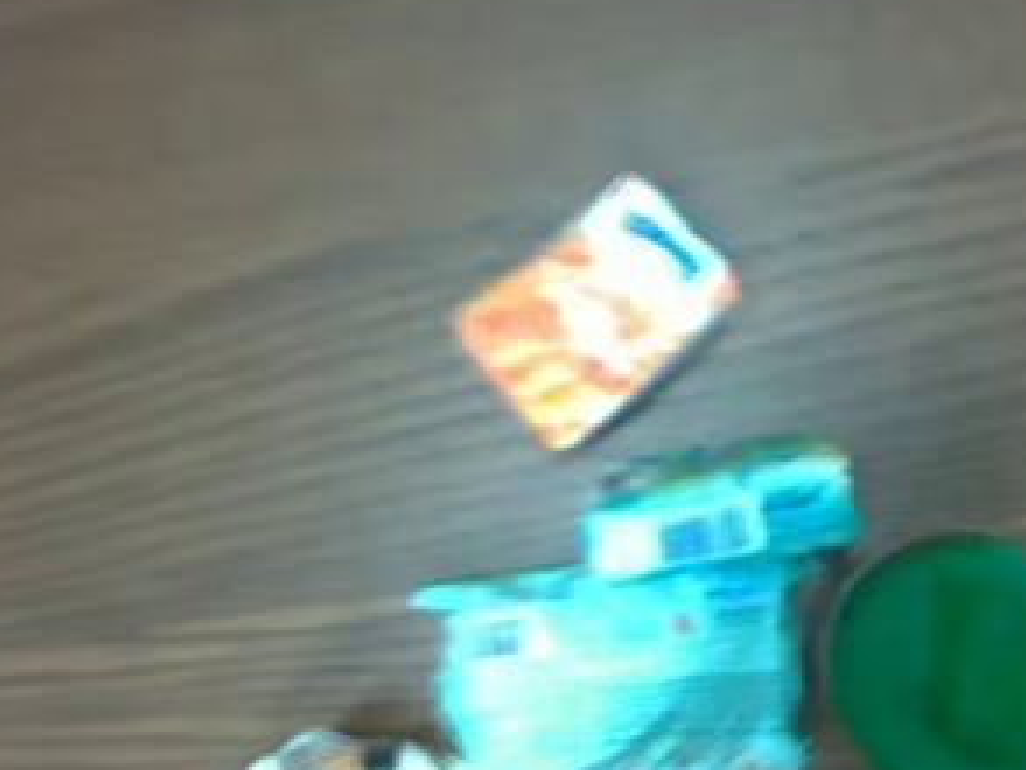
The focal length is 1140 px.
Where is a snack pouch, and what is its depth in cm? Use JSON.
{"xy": [618, 684], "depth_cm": 34.2}
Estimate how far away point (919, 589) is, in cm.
27.3
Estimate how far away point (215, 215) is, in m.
0.38
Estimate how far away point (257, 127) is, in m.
0.38
